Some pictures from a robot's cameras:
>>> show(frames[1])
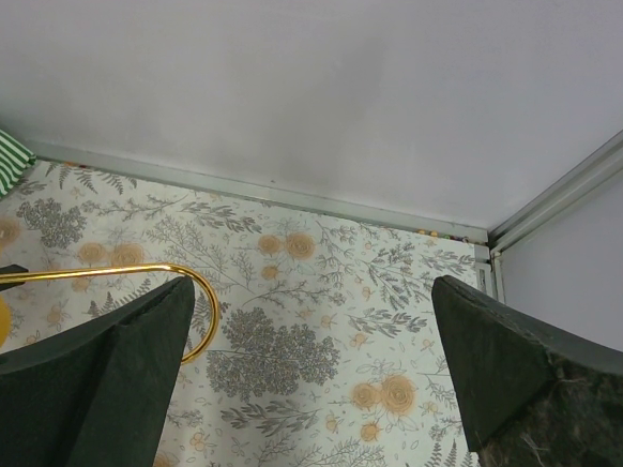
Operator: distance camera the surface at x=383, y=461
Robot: 46.3 centimeters
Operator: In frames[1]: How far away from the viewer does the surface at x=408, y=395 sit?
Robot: 50.1 centimeters
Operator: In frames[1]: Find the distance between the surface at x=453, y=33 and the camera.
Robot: 36.4 centimeters
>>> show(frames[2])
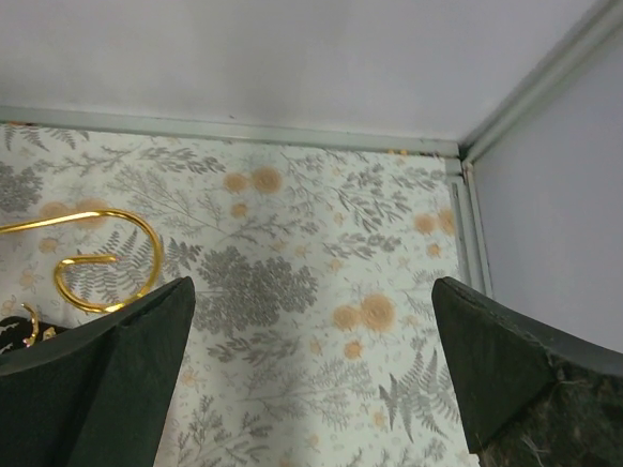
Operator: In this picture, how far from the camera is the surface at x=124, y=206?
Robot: 50.8 centimeters
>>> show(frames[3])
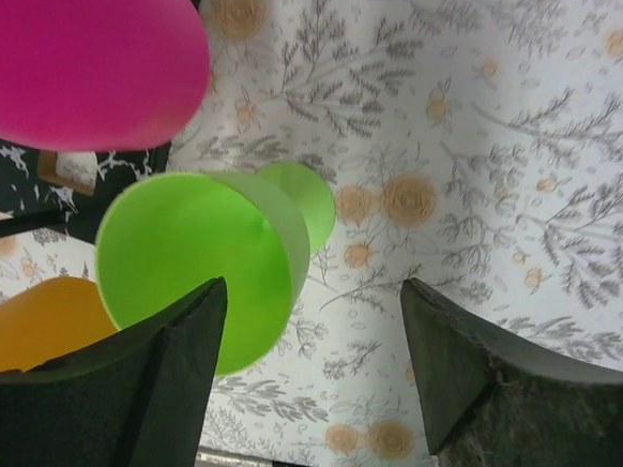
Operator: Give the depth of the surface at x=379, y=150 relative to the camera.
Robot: 30.1 centimeters
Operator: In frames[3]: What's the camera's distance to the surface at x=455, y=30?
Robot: 27.6 centimeters
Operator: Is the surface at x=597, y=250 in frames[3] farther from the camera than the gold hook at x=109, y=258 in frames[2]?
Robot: No
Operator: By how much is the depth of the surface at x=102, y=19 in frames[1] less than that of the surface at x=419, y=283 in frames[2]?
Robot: 15.4 centimeters
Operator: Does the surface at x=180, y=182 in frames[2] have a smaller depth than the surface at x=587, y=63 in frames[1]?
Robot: No
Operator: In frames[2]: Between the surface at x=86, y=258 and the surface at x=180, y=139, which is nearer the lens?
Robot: The surface at x=86, y=258
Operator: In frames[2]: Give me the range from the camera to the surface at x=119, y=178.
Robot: 51.9 centimeters
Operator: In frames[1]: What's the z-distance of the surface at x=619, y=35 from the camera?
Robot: 35.0 centimeters
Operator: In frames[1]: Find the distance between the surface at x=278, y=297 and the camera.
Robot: 52.5 centimeters
